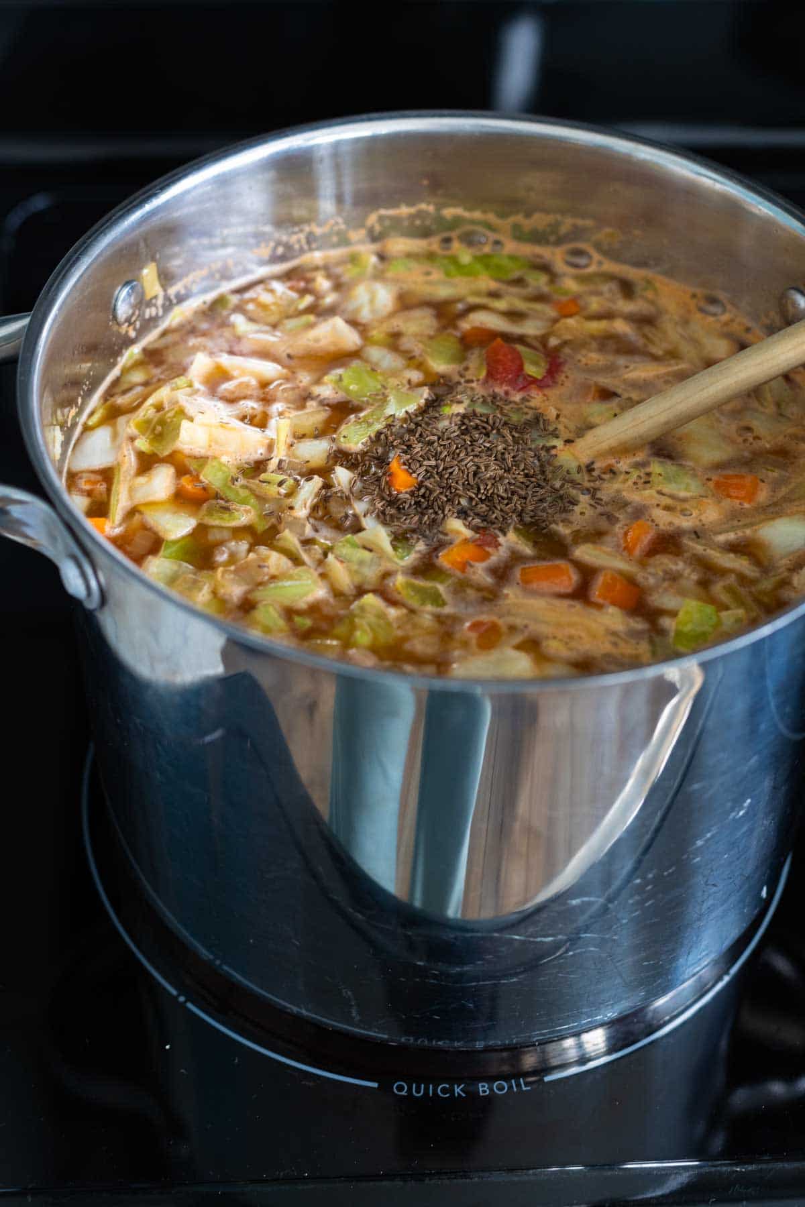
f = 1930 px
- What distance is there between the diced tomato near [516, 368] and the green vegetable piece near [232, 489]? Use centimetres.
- About 10.4 centimetres apart.
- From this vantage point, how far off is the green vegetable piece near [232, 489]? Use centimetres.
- Close to 55.1 centimetres.
